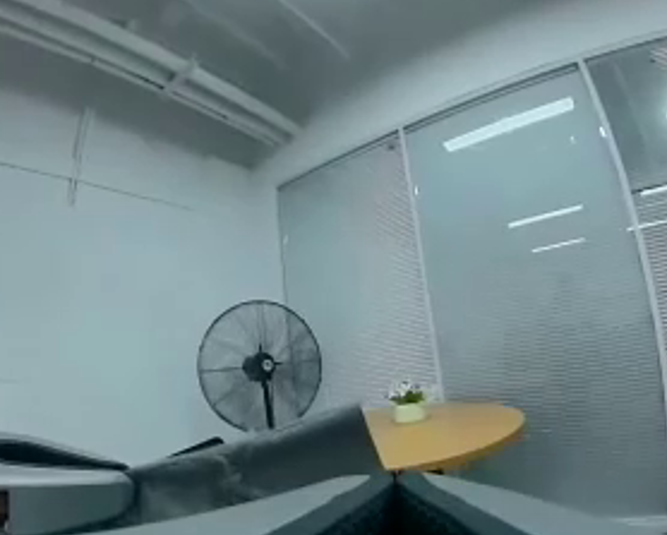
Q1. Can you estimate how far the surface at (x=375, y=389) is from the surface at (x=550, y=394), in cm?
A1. 98.4 cm

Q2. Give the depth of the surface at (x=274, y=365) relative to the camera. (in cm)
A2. 215.3 cm

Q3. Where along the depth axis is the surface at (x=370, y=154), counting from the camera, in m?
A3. 2.284 m

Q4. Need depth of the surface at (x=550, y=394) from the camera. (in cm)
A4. 143.5 cm

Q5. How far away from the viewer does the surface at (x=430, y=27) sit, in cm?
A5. 214.0 cm

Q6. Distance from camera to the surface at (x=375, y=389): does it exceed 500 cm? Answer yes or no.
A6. No

